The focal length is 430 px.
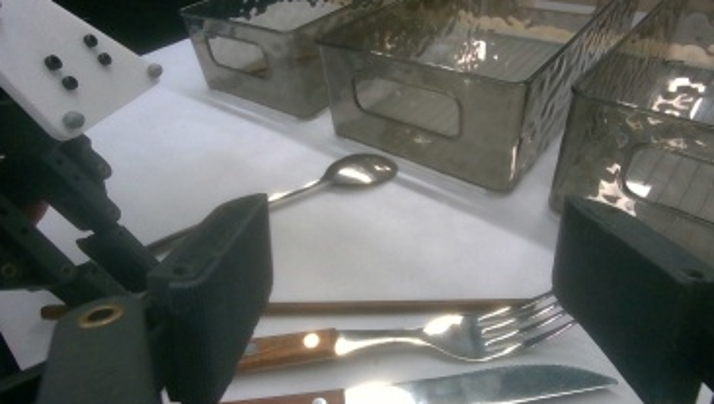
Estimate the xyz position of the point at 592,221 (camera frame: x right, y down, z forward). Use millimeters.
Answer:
(48, 4, 85)

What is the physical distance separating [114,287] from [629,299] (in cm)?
20.8

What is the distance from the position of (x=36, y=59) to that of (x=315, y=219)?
160mm

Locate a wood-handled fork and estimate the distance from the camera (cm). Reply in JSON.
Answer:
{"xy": [469, 332], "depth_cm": 19.4}

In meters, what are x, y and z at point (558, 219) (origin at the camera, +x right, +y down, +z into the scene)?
(0.119, 0.010, 0.244)

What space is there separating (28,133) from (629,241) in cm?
21.1

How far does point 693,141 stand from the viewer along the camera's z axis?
0.17 metres

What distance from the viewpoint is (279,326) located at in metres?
0.21

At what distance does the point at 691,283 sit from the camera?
0.209ft

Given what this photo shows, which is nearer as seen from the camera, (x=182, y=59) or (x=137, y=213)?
(x=137, y=213)

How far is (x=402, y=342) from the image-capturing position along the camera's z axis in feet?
0.63

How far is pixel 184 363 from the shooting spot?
0.07 meters

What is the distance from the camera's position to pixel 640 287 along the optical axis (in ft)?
0.24

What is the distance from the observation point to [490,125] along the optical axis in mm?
237

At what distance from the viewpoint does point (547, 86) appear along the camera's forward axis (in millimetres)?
242

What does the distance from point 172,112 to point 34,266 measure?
0.857 feet

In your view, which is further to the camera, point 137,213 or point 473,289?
point 137,213

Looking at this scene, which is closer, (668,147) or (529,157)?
(668,147)
